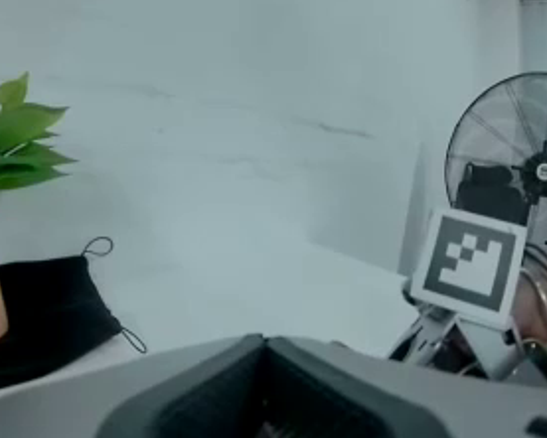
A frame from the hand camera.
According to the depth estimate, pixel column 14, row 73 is 30 cm from the camera.
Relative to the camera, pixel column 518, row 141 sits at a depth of 100 cm.
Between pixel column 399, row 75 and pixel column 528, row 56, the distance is 169 cm.
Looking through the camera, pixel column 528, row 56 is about 161 cm away.
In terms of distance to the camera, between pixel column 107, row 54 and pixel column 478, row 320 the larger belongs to pixel column 107, row 54.
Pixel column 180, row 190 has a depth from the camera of 53 cm.
